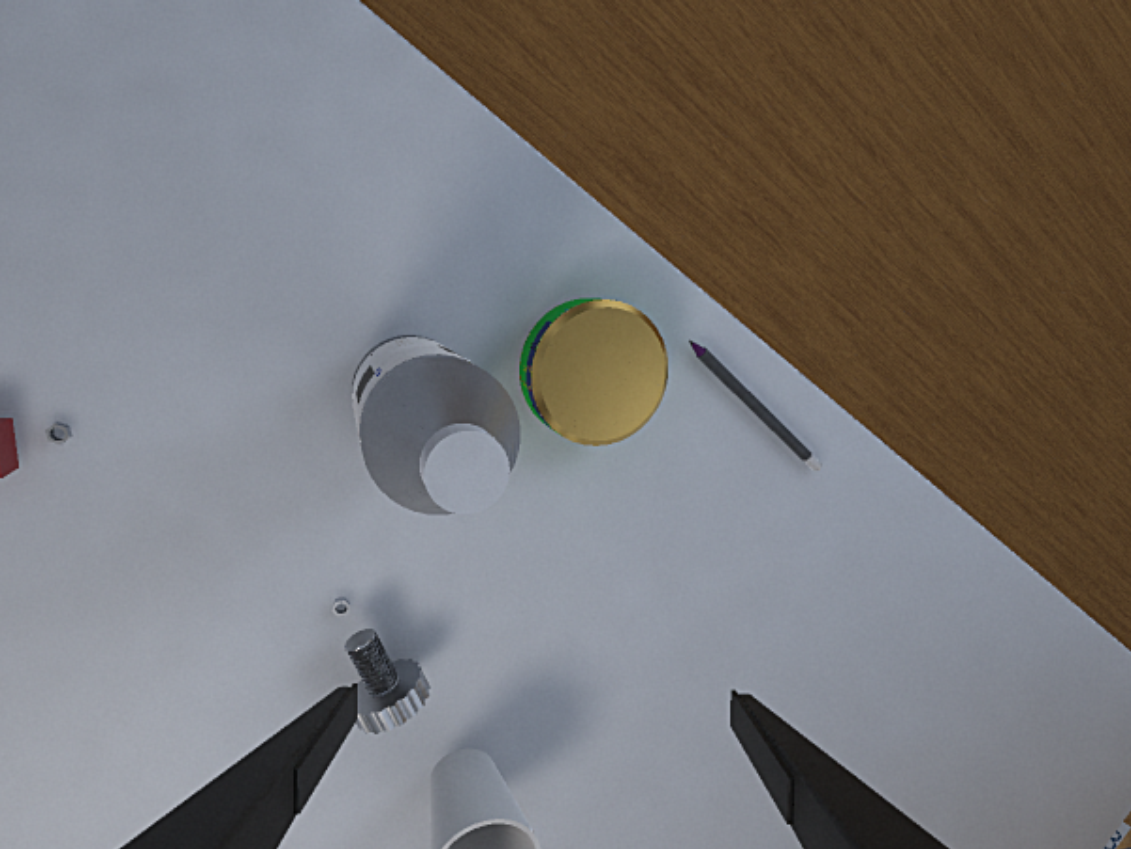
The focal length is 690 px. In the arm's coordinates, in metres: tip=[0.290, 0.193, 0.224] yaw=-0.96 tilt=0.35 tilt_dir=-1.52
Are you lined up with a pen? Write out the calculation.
Pen: pixel (755, 405)
Going straight down, the gripper lands at: (438, 497)
Offset right in the image ≈ 0.233 m
Offset up in the image ≈ 0.000 m
Image right, in the arm's axes = (cos(yaw), sin(yaw)) = (cos(-0.96), sin(-0.96)) = (0.574, -0.819)
Image up, in the arm's axes = (-sin(yaw), cos(yaw)) = (0.819, 0.574)
Move = offset right * image right + offset up * image up = 0.233 * (0.574, -0.819) + 0.000 * (0.819, 0.574) = (0.134, -0.191) m
New position = tip + move = (0.290, 0.193) + (0.134, -0.191) = (0.424, 0.002) m
Length of the move = sqrt(0.134^2 + (-0.191)^2) = 0.233 m
Lined up (within 0.02 m)? 0.233 >= 0.02, so no
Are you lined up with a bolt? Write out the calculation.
Bolt: pixel (384, 684)
Going straight down, the gripper lands at: (438, 497)
Offset right in the image ≈ -0.018 m
Offset up in the image ≈ -0.151 m
Image right, in the arm's axes = (cos(yaw), sin(yaw)) = (cos(-0.96), sin(-0.96)) = (0.574, -0.819)
Image up, in the arm's axes = (-sin(yaw), cos(yaw)) = (0.819, 0.574)
Move = offset right * image right + offset up * image up = -0.018 * (0.574, -0.819) + (-0.151) * (0.819, 0.574) = (-0.134, -0.072) m
New position = tip + move = (0.290, 0.193) + (-0.134, -0.072) = (0.156, 0.121) m
Length of the move = sqrt((-0.134)^2 + (-0.072)^2) = 0.152 m
Lined up (within 0.02 m)? 0.152 >= 0.02, so no
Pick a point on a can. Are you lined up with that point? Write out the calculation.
Can: pixel (593, 369)
Going straight down, the gripper lands at: (438, 497)
Offset right in the image ≈ 0.107 m
Offset up in the image ≈ 0.031 m
Image right, in the arm's axes = (cos(yaw), sin(yaw)) = (cos(-0.96), sin(-0.96)) = (0.574, -0.819)
Image up, in the arm's axes = (-sin(yaw), cos(yaw)) = (0.819, 0.574)
Move = offset right * image right + offset up * image up = 0.107 * (0.574, -0.819) + 0.031 * (0.819, 0.574) = (0.087, -0.070) m
New position = tip + move = (0.290, 0.193) + (0.087, -0.070) = (0.377, 0.123) m
Length of the move = sqrt(0.087^2 + (-0.070)^2) = 0.112 m
Lined up (within 0.02 m)? 0.112 >= 0.02, so no
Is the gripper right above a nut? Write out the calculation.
Nut: pixel (341, 612)
Going straight down, the gripper lands at: (438, 497)
Offset right in the image ≈ -0.041 m
Offset up in the image ≈ -0.116 m
Image right, in the arm's axes = (cos(yaw), sin(yaw)) = (cos(-0.96), sin(-0.96)) = (0.574, -0.819)
Image up, in the arm's axes = (-sin(yaw), cos(yaw)) = (0.819, 0.574)
Move = offset right * image right + offset up * image up = -0.041 * (0.574, -0.819) + (-0.116) * (0.819, 0.574) = (-0.119, -0.033) m
New position = tip + move = (0.290, 0.193) + (-0.119, -0.033) = (0.171, 0.160) m
Length of the move = sqrt((-0.119)^2 + (-0.033)^2) = 0.123 m
Lined up (within 0.02 m)? 0.123 >= 0.02, so no
